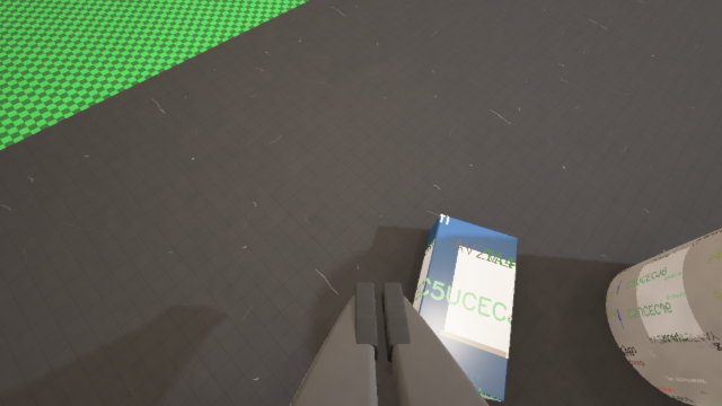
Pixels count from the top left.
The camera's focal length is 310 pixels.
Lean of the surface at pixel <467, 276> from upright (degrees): 90°
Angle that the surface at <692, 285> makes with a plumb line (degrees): 2°
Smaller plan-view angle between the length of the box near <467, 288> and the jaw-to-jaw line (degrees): 72°
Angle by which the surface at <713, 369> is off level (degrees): 87°
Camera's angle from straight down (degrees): 28°
